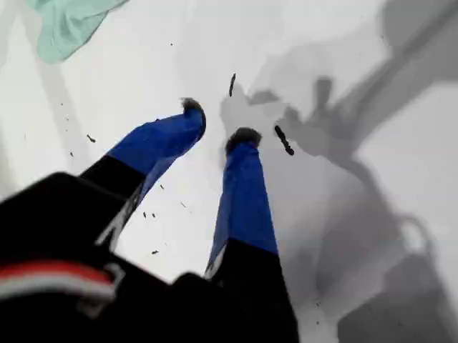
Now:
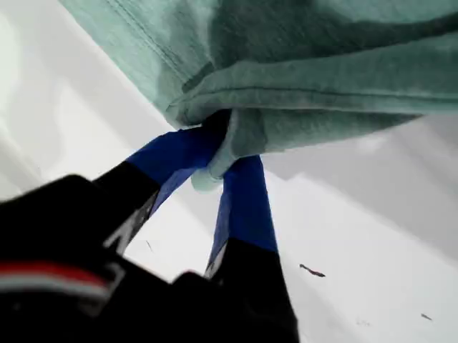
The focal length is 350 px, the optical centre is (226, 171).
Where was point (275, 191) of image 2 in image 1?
[71, 78]
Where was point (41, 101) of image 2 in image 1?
out of view
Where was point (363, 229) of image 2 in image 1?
[103, 104]
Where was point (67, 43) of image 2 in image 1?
out of view
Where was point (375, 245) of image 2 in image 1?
[107, 116]
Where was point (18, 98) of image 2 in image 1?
out of view
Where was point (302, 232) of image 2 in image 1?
[79, 111]
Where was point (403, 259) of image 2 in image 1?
[117, 126]
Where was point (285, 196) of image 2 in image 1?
[75, 81]
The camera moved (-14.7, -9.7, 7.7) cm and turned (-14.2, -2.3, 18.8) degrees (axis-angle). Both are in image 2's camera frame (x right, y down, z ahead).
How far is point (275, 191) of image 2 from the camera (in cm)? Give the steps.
Match in image 1: (71, 78)
Lens distortion: small
Corrected for the turn = (71, 78) rotated by (14.2, 2.3, -18.8) degrees = (38, 40)
Disparity in x = 38 - 275 = -237 px
Pixels from centre = 38 - 226 = -188 px
Depth = (focal length * move right - pixels from centre * move ahead) / disparity = (350 * (-14.7) - (-188) * 7.7) / (-237) = (-5145 - (-1447.6)) / (-237) = -3697.4 / (-237) = 15.6 cm
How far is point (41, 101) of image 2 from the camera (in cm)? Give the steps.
Match in image 1: out of view, so can't triangulate
Depth by eye ≈ 23.4 cm
